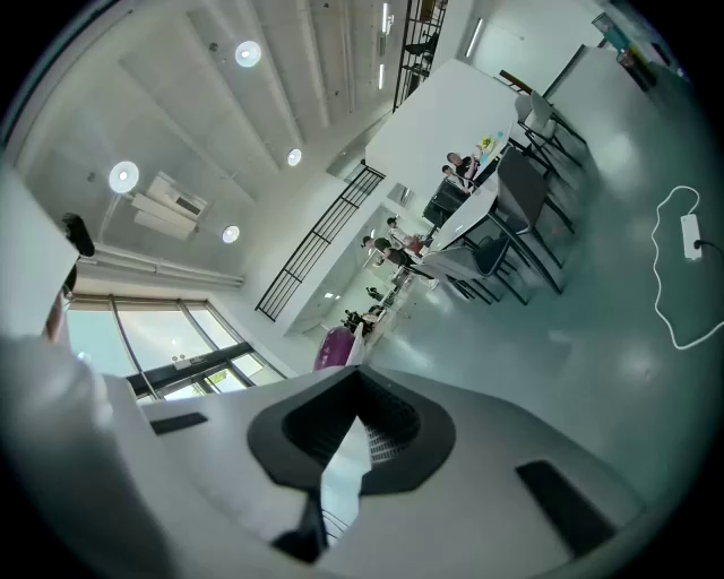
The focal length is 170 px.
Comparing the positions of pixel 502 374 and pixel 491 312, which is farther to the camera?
pixel 491 312

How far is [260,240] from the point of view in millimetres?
5486

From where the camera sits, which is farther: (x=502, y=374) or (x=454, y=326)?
(x=454, y=326)

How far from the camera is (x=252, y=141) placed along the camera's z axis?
12.434 ft

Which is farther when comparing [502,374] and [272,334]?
[272,334]

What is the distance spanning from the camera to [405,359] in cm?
265.4

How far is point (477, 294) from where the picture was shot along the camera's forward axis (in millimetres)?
1470

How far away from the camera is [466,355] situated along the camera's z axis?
1394 mm

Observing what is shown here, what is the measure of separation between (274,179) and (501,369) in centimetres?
782.9

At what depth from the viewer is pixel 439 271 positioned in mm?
1484

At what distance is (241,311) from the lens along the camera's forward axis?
4.485m

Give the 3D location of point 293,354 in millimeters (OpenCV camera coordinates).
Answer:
(-1926, 2022, 4575)

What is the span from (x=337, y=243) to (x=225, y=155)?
14.363 ft

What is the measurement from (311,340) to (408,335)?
4440mm

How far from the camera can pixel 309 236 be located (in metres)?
5.558

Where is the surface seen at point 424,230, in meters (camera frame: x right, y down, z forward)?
(2.113, -1.790, 5.281)

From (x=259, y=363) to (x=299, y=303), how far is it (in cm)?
210.3

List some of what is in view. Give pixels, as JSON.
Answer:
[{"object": "eggplant", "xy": [332, 348]}]
